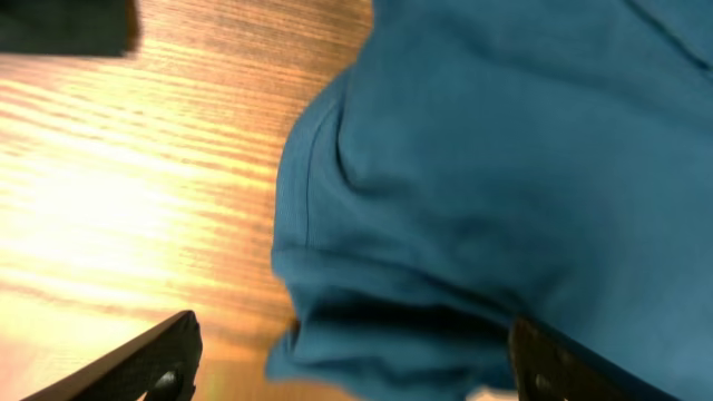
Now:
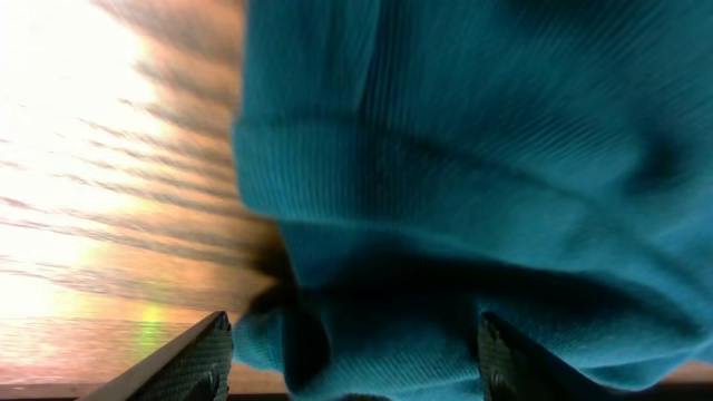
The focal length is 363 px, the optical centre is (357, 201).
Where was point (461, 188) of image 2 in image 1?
[355, 269]
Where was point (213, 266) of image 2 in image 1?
[259, 318]
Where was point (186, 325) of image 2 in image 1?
[243, 362]
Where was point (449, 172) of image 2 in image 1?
[348, 263]
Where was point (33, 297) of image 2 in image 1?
hidden
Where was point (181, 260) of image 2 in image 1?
[246, 315]
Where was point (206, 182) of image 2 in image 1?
[259, 276]
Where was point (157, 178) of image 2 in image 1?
[243, 275]
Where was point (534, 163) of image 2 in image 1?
[380, 256]
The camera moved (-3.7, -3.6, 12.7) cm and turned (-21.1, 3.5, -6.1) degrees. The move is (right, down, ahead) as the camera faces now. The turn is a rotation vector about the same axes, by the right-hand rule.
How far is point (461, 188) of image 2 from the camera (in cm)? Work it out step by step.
In image 1: (355, 269)
Lens distortion: small
Corrected for the turn = (355, 269) rotated by (21.1, -3.5, 6.1) degrees = (333, 132)
Shift in x = 333 − 461 = -128 px
Pixels from centre = 333 − 357 = -24 px
Depth = (focal length × move right − pixels from centre × move ahead) ÷ shift = (363 × (-3.7) − (-24) × 12.7) ÷ (-128) = (-1343.1 − (-304.8)) ÷ (-128) = -1038.3 ÷ (-128) = 8.1 cm
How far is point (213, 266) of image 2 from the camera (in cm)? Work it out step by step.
In image 1: (259, 318)
Lens distortion: small
Corrected for the turn = (259, 318) rotated by (21.1, -3.5, 6.1) degrees = (235, 170)
Shift in y = 170 − 266 = -96 px
Pixels from centre = 170 − 201 = -31 px
Depth = (focal length × move down − pixels from centre × move ahead) ÷ shift = (363 × (-3.6) − (-31) × 12.7) ÷ (-96) = (-1306.8 − (-393.7)) ÷ (-96) = -913.1 ÷ (-96) = 9.5 cm
